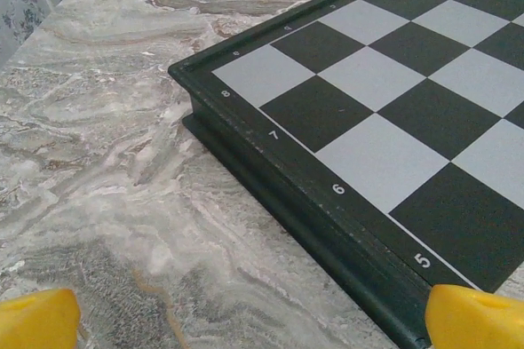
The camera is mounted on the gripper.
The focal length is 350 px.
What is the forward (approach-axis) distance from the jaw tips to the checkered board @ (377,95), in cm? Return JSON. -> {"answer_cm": 10.5}
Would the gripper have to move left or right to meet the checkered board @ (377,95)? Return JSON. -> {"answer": "right"}
